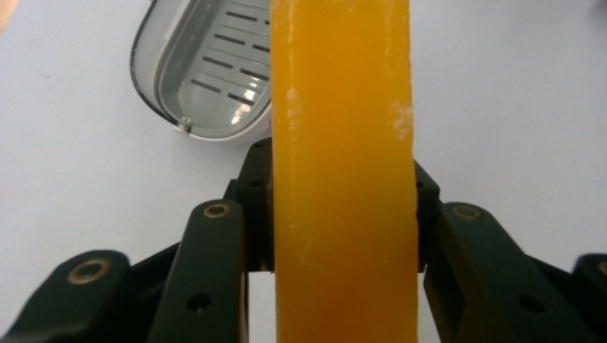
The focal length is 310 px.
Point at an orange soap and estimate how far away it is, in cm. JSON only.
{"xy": [344, 175], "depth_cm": 7.2}
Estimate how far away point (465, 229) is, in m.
0.069
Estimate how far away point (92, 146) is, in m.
0.227
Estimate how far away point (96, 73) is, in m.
0.233
